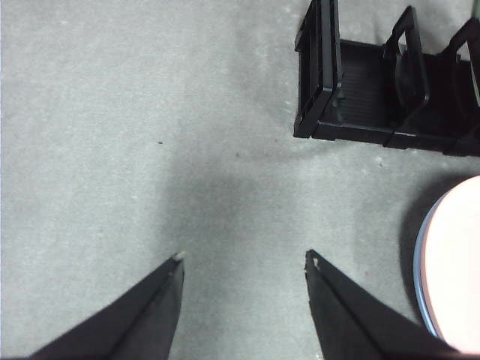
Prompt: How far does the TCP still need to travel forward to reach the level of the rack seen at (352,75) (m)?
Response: 0.281 meters.

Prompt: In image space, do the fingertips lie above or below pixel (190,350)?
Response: Above.

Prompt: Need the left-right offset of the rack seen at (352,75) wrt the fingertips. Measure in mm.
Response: 115 millimeters right.

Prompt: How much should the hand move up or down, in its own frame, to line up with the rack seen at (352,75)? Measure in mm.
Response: 48 millimeters up.

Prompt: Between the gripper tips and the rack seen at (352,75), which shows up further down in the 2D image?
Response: The gripper tips.

